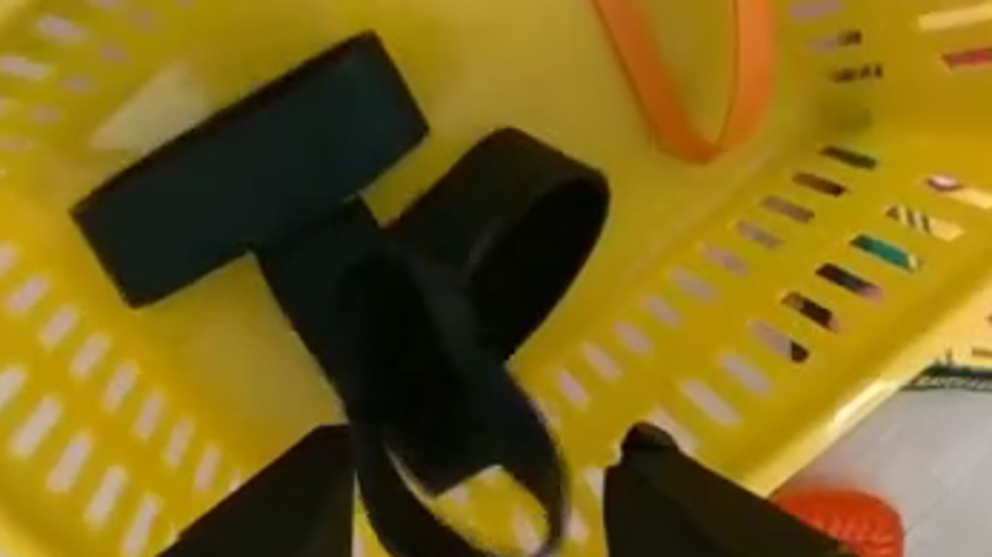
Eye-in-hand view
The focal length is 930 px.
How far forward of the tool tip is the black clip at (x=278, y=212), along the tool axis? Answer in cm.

4.9 cm along the approach axis.

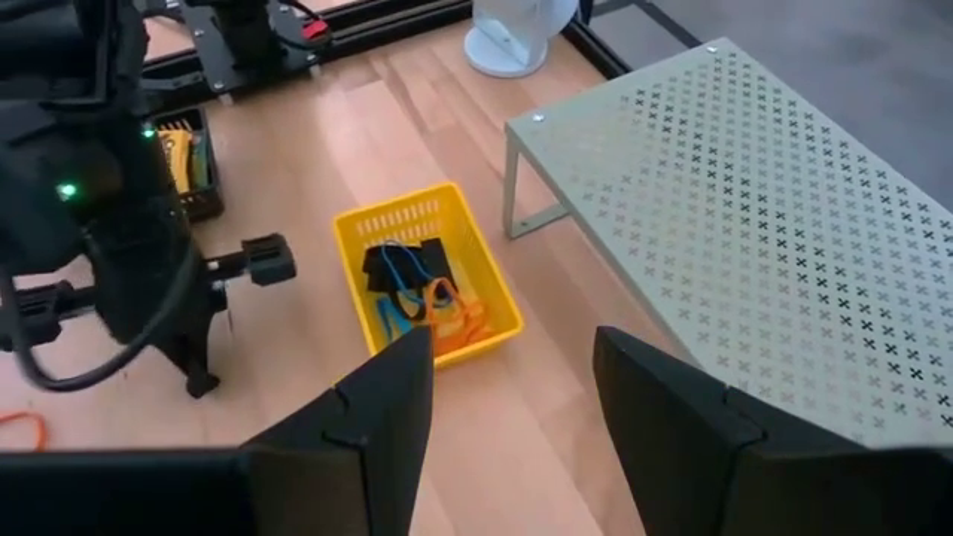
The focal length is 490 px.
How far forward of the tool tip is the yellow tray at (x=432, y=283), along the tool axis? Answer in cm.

28.5 cm along the approach axis.

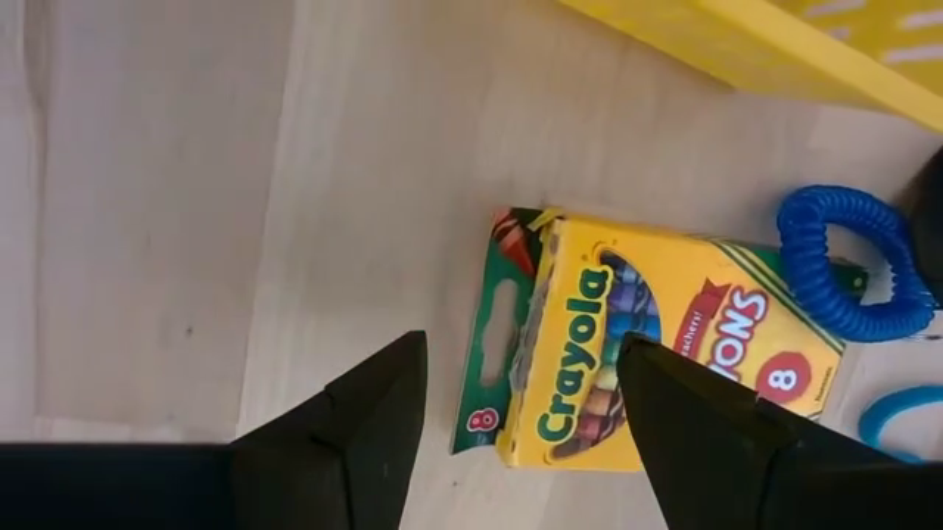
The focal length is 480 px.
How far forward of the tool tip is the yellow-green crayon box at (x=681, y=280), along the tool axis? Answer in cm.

2.2 cm along the approach axis.

